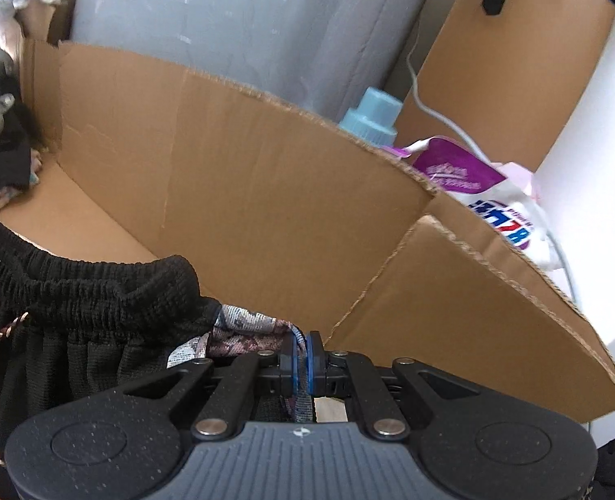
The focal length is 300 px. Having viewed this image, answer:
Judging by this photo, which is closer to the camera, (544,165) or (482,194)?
(482,194)

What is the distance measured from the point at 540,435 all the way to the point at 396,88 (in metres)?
0.513

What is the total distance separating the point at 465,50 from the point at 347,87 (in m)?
0.241

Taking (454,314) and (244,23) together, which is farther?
(244,23)

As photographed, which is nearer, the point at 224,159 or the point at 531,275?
the point at 531,275

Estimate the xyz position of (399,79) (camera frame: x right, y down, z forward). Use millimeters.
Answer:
(153, -288, 436)

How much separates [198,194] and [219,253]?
0.058 metres

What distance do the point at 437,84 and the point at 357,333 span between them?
16.27 inches

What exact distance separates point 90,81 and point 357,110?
335 millimetres

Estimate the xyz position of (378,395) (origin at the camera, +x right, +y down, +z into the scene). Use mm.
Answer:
(17, 35, 66)

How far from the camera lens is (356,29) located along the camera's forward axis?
0.832 feet

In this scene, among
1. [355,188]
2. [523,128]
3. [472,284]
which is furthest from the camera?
[523,128]

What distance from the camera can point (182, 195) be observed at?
0.267 meters

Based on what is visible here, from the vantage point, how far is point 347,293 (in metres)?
0.218

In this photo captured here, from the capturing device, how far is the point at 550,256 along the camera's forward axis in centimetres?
19.9

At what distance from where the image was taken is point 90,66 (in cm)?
25.6

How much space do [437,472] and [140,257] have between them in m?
0.383

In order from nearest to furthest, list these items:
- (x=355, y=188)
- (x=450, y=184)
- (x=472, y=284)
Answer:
1. (x=472, y=284)
2. (x=355, y=188)
3. (x=450, y=184)

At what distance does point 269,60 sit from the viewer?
230 mm

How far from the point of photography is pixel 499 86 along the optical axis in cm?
35.7

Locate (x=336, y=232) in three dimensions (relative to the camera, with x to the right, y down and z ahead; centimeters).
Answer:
(2.0, -1.2, 20.0)

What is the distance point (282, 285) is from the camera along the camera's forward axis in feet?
0.817

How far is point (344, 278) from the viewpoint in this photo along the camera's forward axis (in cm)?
21.3
